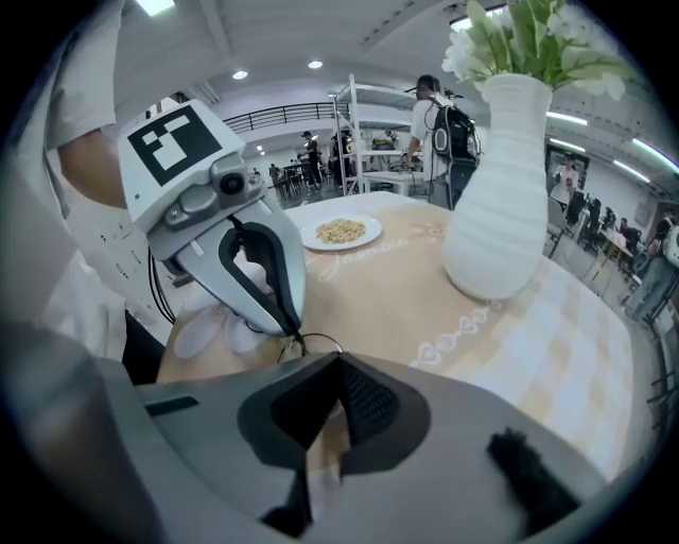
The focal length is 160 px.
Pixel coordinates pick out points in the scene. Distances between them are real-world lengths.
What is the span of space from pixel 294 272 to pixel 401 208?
36.8 cm

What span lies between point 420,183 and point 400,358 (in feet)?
5.301

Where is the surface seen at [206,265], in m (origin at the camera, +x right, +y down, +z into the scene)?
(-0.097, -0.005, 0.093)

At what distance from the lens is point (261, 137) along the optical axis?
3414 mm

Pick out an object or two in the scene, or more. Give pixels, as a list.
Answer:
- table (551, 350)

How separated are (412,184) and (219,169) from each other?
62.28 inches

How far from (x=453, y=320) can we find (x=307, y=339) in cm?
13.6

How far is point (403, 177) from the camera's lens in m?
1.294

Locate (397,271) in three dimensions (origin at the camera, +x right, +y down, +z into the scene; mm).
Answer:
(68, -2, 192)

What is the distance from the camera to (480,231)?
0.357ft

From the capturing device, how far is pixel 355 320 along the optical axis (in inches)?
5.67

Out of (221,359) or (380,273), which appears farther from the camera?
(380,273)

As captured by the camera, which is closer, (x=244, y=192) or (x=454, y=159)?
(x=244, y=192)

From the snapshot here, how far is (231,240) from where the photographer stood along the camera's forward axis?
0.105m

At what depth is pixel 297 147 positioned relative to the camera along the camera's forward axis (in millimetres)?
3740

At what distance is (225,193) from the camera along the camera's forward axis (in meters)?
0.093

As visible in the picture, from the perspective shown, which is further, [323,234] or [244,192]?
[323,234]

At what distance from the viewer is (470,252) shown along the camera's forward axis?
122 millimetres
